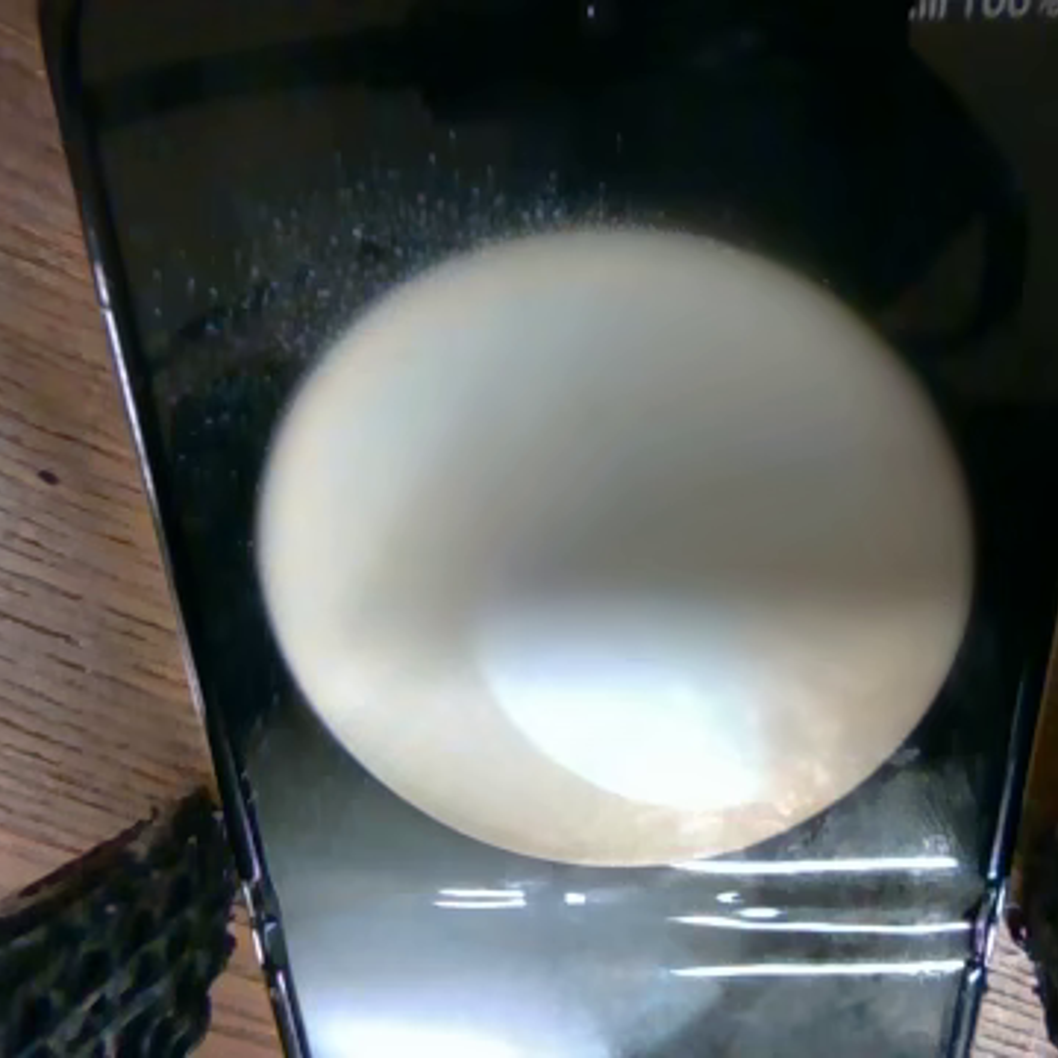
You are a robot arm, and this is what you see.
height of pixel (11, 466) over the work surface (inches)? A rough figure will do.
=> It's 0 in up.
